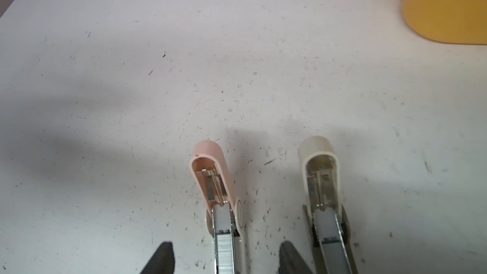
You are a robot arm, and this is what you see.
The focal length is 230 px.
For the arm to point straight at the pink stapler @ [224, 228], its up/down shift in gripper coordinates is 2.5 inches down.
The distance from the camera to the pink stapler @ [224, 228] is 7.0 inches.
